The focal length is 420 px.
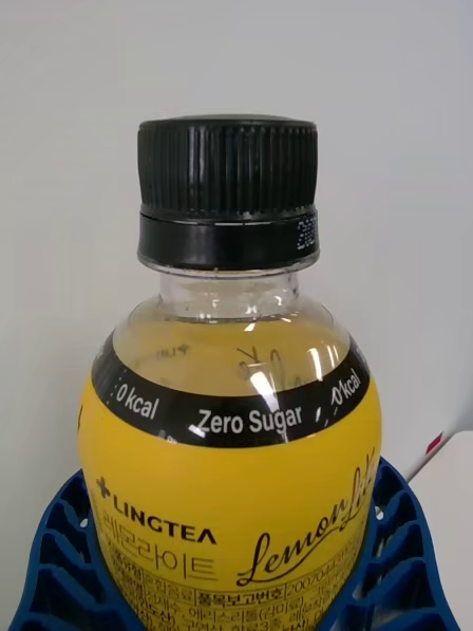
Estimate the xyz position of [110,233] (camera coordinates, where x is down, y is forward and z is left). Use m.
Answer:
(-0.035, 0.175, 0.054)

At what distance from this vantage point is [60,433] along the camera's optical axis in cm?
18.9

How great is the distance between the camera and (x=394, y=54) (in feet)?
0.824

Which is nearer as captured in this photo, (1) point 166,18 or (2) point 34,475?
(1) point 166,18

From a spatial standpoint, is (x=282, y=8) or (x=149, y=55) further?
(x=282, y=8)

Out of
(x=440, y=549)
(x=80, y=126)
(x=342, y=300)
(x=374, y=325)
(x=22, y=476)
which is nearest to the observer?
(x=80, y=126)

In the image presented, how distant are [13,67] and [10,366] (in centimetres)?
10.9

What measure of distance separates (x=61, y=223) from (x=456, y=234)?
350 mm

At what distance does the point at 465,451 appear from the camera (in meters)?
0.595

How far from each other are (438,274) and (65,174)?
343mm

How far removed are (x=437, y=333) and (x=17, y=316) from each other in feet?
1.328

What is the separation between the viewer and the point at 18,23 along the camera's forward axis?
0.437 ft

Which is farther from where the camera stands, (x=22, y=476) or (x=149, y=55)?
(x=22, y=476)

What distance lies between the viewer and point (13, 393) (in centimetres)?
17.0

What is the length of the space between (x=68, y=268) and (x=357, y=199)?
19.3 cm

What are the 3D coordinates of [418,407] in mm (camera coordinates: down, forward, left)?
(108, 486, -213)

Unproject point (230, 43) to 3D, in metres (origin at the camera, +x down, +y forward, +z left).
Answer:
(-0.121, 0.182, 0.003)

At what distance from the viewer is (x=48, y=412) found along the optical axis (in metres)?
0.182

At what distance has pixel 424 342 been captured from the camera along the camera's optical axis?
0.426 metres

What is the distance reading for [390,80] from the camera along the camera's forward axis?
0.257 meters

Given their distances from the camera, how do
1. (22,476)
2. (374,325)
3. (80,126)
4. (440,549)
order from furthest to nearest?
(440,549) > (374,325) > (22,476) > (80,126)

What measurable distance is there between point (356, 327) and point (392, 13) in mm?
207

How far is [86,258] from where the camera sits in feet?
0.564
